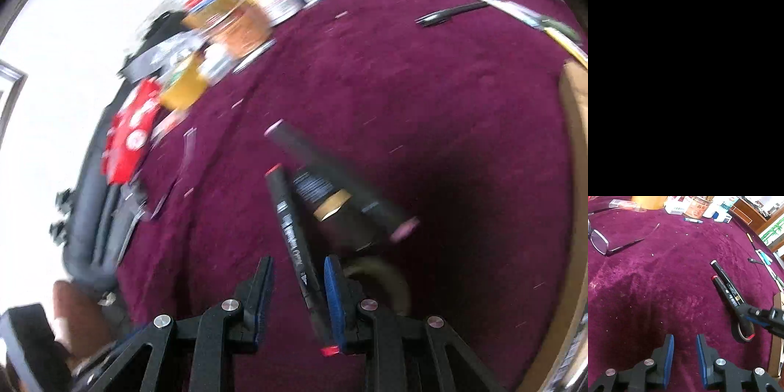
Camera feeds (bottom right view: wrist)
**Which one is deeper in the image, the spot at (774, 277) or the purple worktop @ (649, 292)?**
the spot at (774, 277)

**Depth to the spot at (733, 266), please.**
34.1cm

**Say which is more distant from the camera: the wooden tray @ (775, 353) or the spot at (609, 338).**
the wooden tray @ (775, 353)

